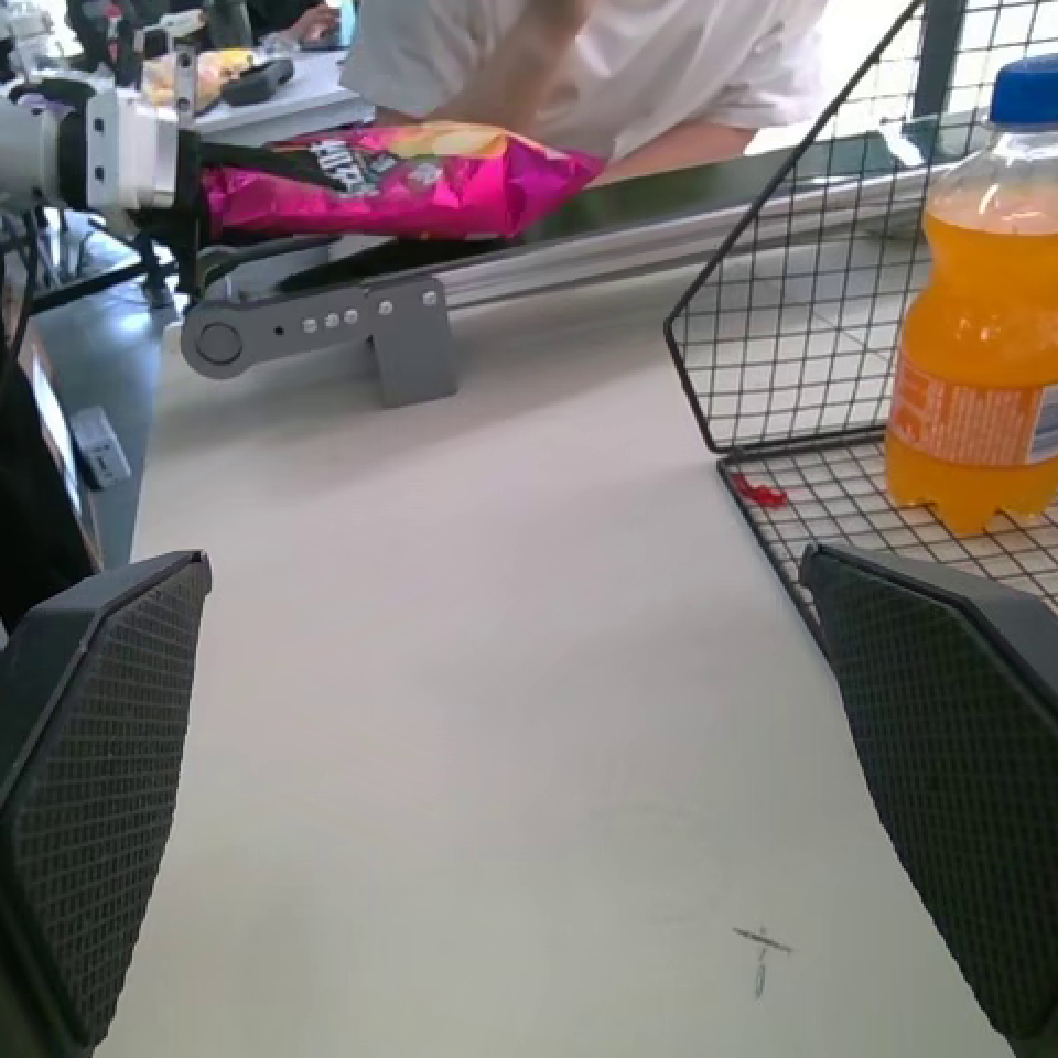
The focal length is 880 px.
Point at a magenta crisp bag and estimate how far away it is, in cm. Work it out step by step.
Location: (441, 177)
Edge pixels: (203, 176), (587, 183)
Size in pixels = √((587 − 203)² + (183 − 176)²) = 384 px
True size ≈ 20.3 cm
Distance from the camera = focal length × true size ÷ size in pixels = 880 × 20.3 ÷ 384 = 46.5 cm
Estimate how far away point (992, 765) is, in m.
0.069
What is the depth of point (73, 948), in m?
0.064
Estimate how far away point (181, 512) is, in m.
0.439
